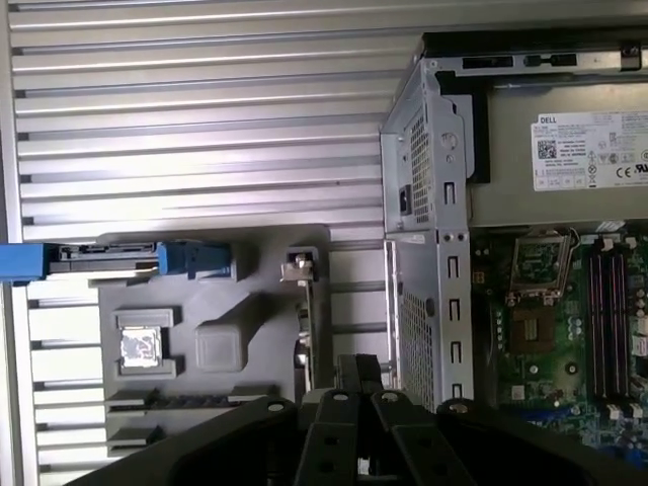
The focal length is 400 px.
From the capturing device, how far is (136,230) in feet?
1.237

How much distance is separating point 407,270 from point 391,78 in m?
0.199

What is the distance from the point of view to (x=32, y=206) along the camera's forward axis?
377 mm

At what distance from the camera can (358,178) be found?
1.234ft

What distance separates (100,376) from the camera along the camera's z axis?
1.242 ft

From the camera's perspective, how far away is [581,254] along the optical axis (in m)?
0.364

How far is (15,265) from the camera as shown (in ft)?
0.717

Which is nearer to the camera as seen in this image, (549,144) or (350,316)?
(549,144)

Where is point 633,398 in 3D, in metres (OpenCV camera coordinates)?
(0.281, 0.138, 0.361)

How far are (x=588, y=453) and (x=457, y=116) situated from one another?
163 mm

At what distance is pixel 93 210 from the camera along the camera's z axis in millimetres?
377

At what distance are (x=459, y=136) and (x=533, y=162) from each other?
0.050 metres

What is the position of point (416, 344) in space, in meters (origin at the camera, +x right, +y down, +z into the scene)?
(0.060, 0.063, 0.260)

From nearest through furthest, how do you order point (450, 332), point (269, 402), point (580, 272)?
point (269, 402) → point (450, 332) → point (580, 272)

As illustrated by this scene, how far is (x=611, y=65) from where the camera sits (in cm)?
21.0

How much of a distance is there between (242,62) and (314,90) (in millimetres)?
73

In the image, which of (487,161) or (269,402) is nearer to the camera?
(269,402)

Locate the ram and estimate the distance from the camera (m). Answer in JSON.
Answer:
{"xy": [192, 400], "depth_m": 0.366}
